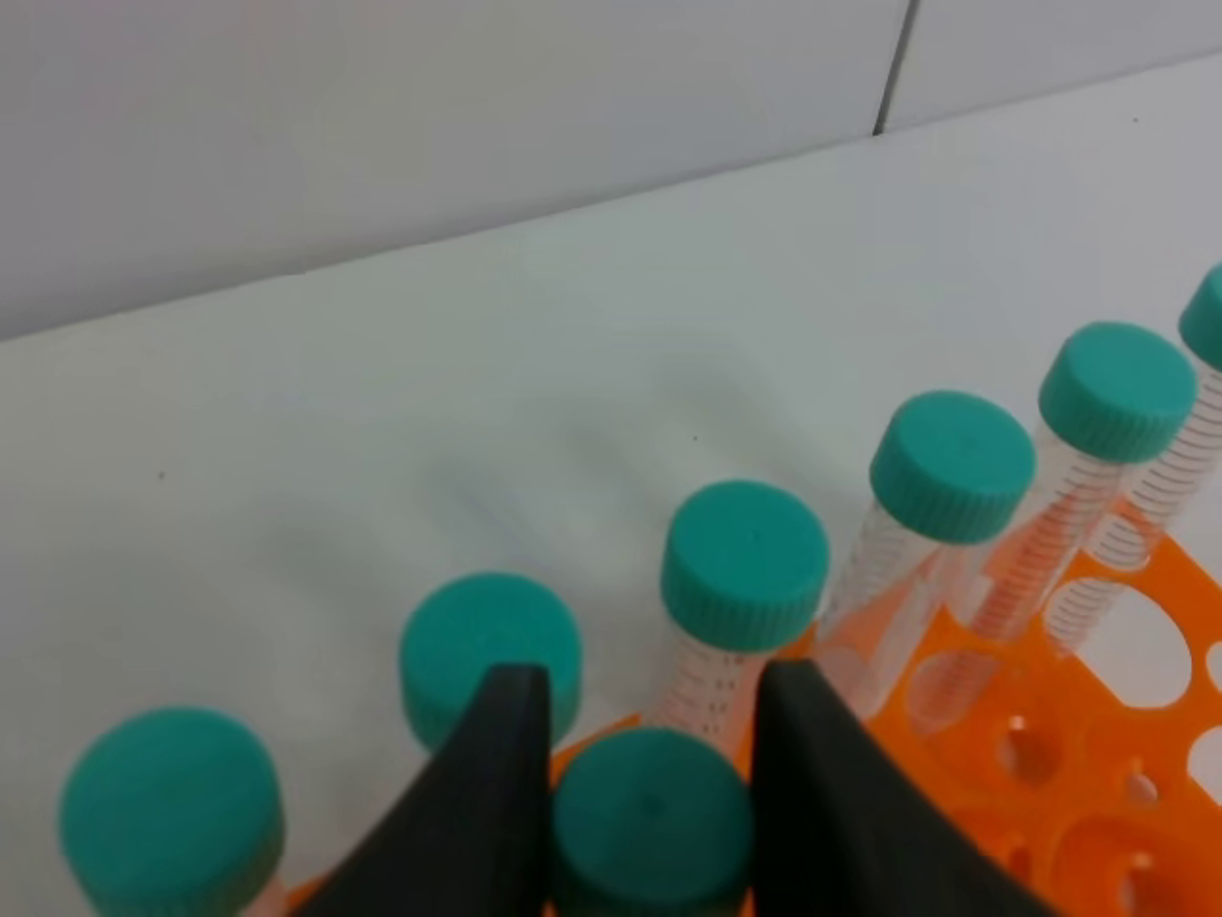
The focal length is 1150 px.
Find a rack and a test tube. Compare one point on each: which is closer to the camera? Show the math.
Rack: pixel (1070, 765), depth ≈ 23.3 cm
Test tube: pixel (650, 824), depth ≈ 11.2 cm
Depths: 11.2 < 23.3
Closer: test tube
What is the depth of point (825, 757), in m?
0.098
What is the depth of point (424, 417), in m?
0.321
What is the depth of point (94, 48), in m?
0.292
